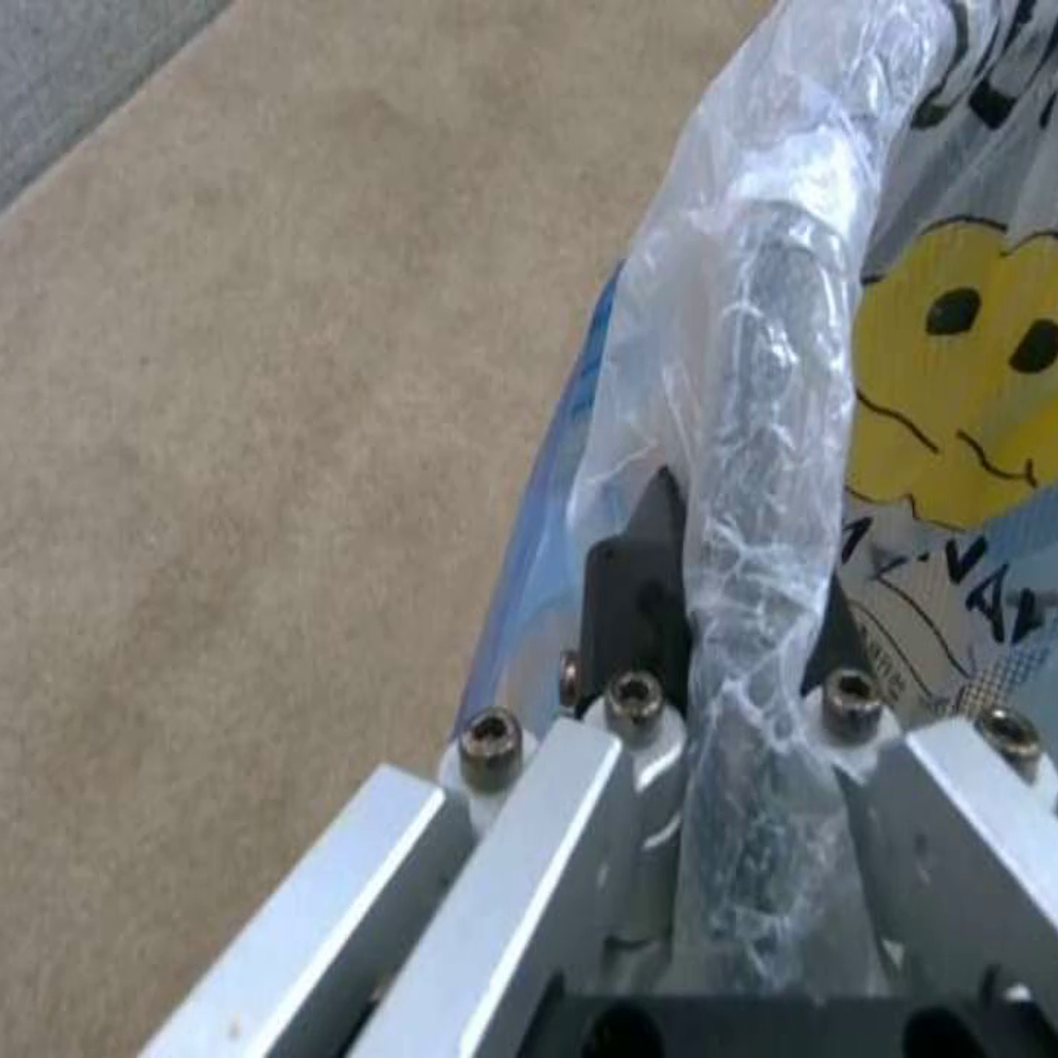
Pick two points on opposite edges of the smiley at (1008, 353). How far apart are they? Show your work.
True span ≈ 7.2 cm
Edge pixels: (1002, 514), (1013, 245)
Span in the image = √((1013 - 1002)² + (514 - 245)²) = 269 px
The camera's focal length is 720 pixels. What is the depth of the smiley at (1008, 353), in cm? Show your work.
Depth = focal length × true span / span in the image = 720 × 7.2 / 269 = 19.3 cm
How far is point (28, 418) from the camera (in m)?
0.489
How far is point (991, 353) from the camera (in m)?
0.188
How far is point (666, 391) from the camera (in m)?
0.131
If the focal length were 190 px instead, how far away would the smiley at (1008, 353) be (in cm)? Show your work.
Depth = focal length × true span / span in the image = 190 × 7.2 / 269 = 5.1 cm
